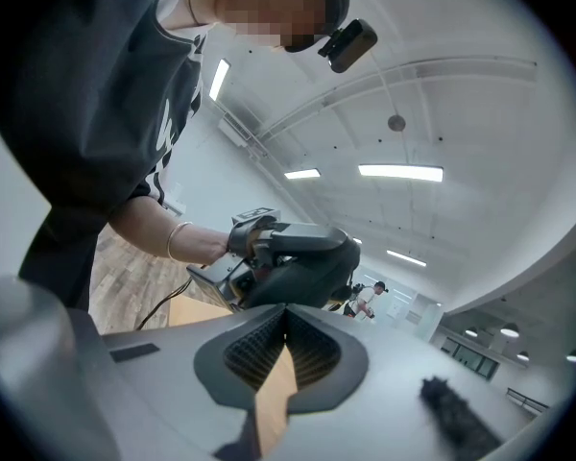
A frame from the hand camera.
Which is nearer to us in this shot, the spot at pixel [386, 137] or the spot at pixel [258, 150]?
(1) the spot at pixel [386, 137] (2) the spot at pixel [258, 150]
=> (1) the spot at pixel [386, 137]
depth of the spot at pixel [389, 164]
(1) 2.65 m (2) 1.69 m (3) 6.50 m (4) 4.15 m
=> (2) 1.69 m
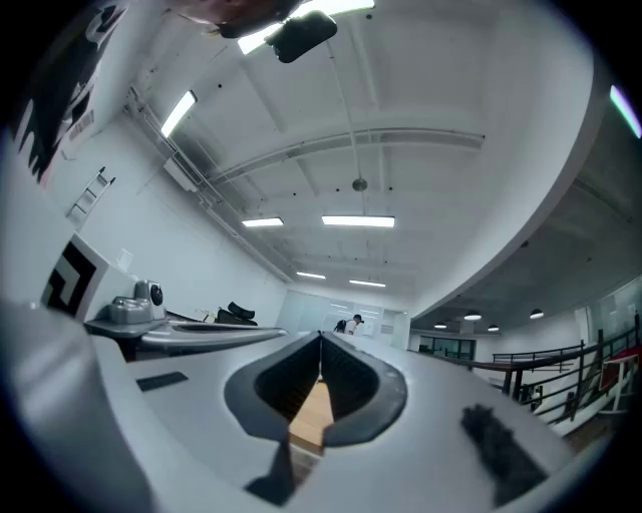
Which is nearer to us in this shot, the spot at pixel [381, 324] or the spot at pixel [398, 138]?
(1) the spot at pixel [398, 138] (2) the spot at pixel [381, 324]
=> (1) the spot at pixel [398, 138]
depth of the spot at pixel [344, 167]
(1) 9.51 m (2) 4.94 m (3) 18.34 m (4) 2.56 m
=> (4) 2.56 m
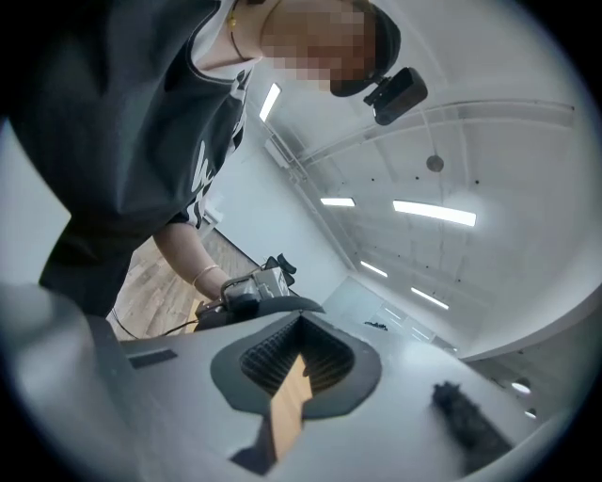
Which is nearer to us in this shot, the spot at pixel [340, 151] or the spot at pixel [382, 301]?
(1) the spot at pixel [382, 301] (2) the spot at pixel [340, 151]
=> (2) the spot at pixel [340, 151]
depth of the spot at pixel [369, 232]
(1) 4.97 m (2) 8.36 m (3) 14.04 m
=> (1) 4.97 m
